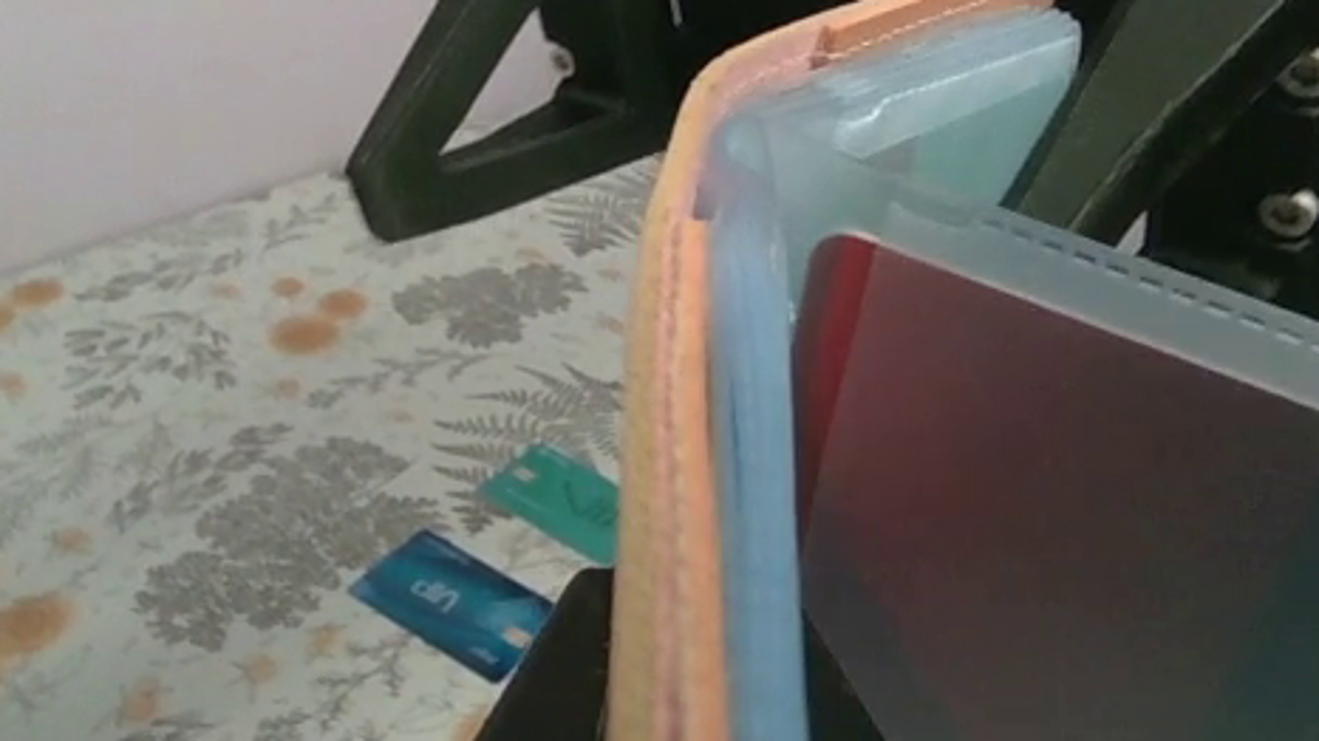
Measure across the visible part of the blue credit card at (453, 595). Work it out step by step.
Actual size ≈ 4.5 cm
Opposite edges: (426, 641), (476, 559)
Apparent size = √((476 − 426)² + (641 − 559)²) = 96 px
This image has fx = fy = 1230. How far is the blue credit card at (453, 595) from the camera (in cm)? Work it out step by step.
Depth = focal length × actual size ÷ apparent size = 1230 × 4.5 ÷ 96 = 57.7 cm
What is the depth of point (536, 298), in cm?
79.0
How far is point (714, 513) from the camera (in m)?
0.070
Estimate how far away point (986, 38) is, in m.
0.114
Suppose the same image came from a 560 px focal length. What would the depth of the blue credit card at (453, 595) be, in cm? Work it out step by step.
Depth = focal length × actual size ÷ apparent size = 560 × 4.5 ÷ 96 = 26.2 cm
